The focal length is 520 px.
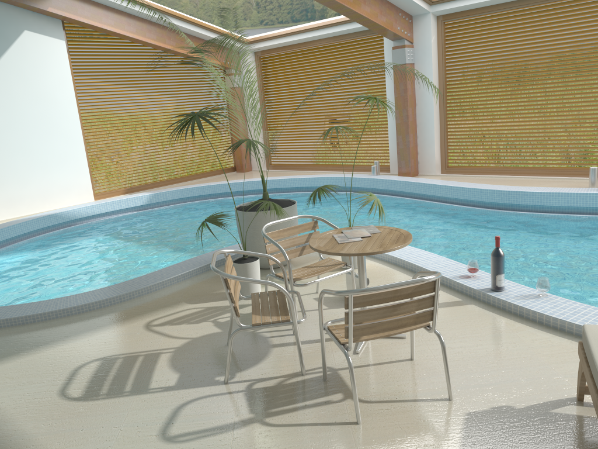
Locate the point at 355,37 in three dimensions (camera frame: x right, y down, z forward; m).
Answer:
(1.21, -3.99, 11.08)

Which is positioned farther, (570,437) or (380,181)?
(380,181)

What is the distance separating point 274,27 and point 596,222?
13.8 m

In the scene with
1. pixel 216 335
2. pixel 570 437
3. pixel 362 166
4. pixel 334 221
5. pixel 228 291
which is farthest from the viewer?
pixel 362 166

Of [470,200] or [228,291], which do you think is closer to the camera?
[228,291]

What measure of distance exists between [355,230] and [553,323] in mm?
1489

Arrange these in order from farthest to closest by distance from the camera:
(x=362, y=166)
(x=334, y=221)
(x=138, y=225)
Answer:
(x=362, y=166) > (x=138, y=225) > (x=334, y=221)

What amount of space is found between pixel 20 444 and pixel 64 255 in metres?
5.45

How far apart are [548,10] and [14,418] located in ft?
31.0

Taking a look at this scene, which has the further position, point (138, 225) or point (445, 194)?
point (138, 225)

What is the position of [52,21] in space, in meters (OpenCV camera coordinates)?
(-4.80, -3.95, 10.09)

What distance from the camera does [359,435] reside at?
2611mm

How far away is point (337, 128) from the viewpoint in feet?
16.3

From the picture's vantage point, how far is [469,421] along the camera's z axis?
8.67 ft

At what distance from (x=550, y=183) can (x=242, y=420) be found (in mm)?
7365

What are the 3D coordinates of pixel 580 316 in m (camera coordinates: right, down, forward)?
(1.90, 0.62, 3.50)

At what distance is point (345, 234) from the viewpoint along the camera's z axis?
3630 mm

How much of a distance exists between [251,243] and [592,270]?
3450mm

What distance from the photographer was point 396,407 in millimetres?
2820

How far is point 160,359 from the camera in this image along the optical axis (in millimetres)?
3624

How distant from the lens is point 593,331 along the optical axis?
8.35 ft

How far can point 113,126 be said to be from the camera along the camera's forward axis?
38.3ft

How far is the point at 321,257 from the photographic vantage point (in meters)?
4.40
